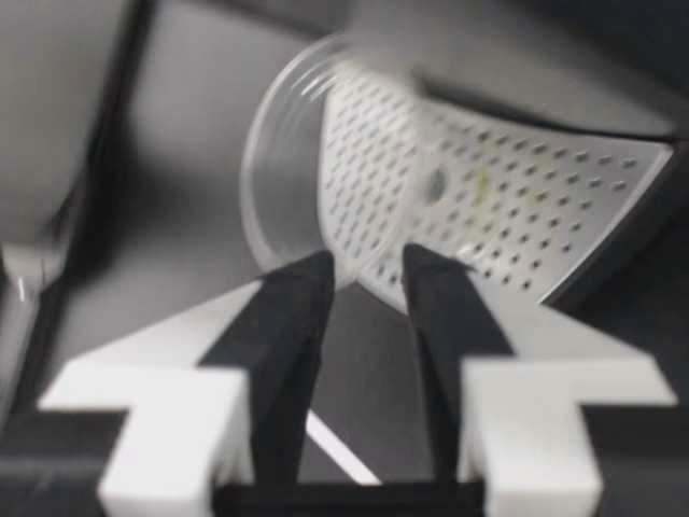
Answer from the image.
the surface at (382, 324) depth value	35.1 cm
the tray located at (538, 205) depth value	26.1 cm
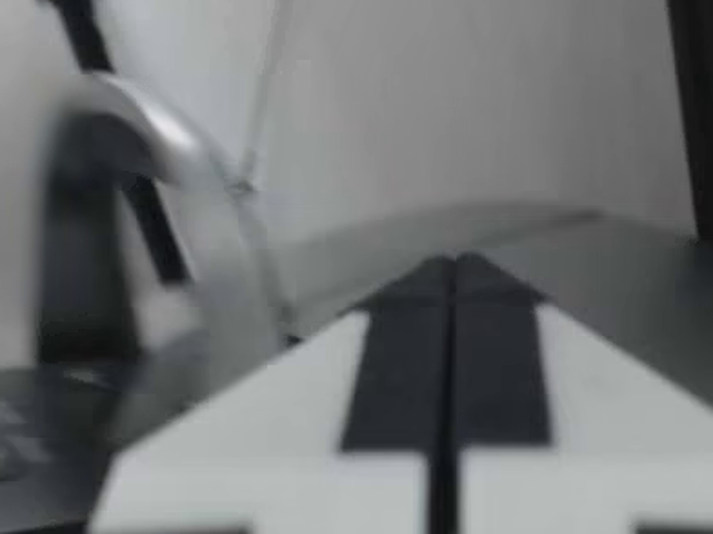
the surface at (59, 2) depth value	74.6 cm
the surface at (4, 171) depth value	86.0 cm
